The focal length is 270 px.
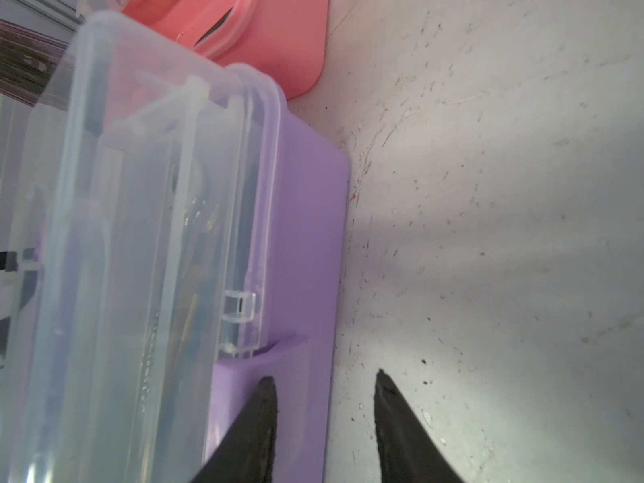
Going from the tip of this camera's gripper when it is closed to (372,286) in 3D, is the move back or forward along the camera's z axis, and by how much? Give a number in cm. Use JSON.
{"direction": "forward", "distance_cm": 6.0}

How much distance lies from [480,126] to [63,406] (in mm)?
190

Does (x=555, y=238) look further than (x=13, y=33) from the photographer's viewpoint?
No

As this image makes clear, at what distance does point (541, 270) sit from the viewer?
0.367 ft

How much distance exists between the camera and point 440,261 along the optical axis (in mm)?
135

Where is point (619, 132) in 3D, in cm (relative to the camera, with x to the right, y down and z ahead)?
(11.3, -3.9, 10.2)

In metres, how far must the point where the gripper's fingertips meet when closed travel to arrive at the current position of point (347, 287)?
0.076

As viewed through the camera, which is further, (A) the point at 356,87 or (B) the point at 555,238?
(A) the point at 356,87

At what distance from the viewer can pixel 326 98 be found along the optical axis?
18.9 centimetres

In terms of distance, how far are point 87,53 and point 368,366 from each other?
170mm

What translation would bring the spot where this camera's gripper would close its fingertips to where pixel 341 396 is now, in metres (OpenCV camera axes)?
(0.011, 0.036, 0.065)

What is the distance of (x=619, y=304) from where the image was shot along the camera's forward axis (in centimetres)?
9.8

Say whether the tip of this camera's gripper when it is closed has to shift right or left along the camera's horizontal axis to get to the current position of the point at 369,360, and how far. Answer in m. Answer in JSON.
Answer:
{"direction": "right", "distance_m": 0.026}

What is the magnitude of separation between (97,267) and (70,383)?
0.034 meters

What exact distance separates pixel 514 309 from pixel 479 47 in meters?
0.119

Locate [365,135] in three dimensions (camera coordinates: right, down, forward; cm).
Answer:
(2.7, -6.2, 16.8)

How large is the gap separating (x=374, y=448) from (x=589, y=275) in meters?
0.125

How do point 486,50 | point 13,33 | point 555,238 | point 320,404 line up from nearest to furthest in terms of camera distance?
point 555,238, point 486,50, point 320,404, point 13,33

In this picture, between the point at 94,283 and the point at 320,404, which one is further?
the point at 320,404

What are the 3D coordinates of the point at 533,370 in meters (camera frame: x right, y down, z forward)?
(0.086, 0.049, 0.111)

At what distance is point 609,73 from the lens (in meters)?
0.105

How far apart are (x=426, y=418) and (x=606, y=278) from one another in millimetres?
93

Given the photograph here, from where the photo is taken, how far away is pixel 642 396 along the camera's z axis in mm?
93

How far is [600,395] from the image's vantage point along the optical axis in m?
0.099

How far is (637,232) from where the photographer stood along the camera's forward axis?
0.317ft

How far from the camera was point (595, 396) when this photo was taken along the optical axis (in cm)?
9.9

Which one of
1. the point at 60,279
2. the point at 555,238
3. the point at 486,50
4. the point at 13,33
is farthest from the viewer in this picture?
the point at 13,33
